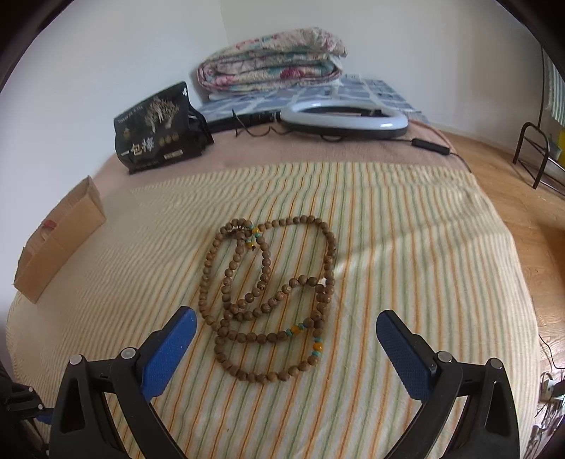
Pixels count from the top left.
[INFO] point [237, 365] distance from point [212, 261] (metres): 0.09
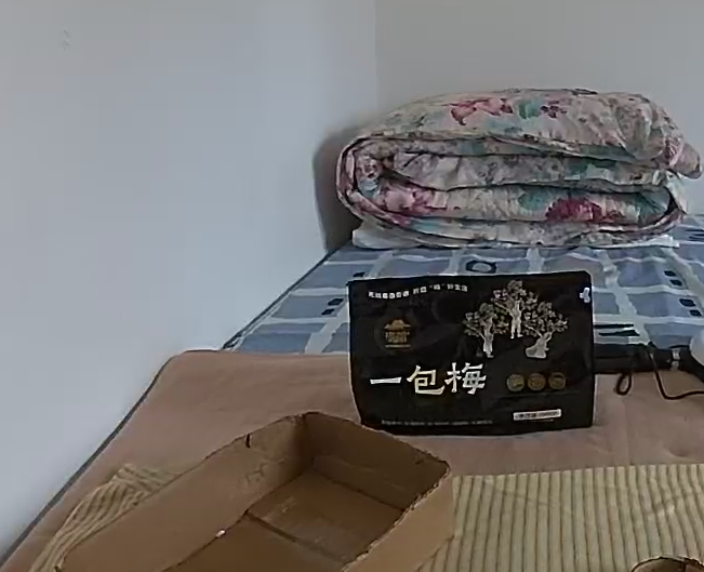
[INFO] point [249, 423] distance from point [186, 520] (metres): 0.21
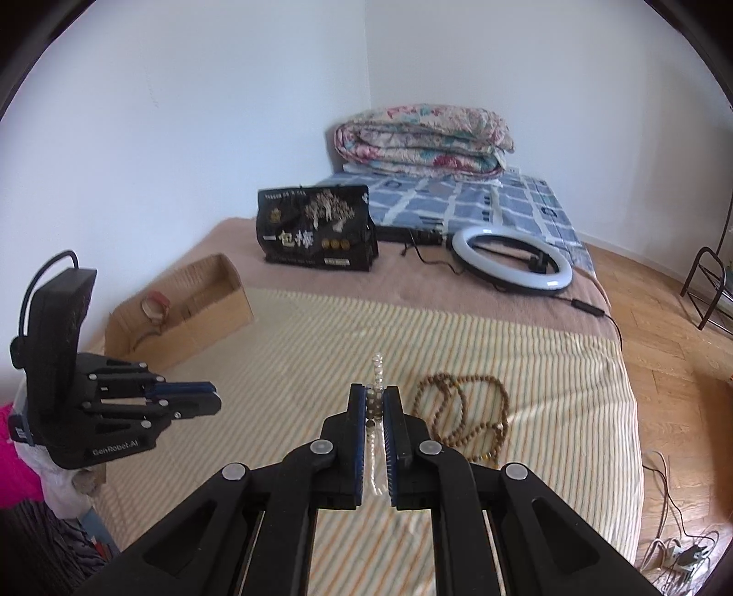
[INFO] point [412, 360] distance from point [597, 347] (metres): 0.29
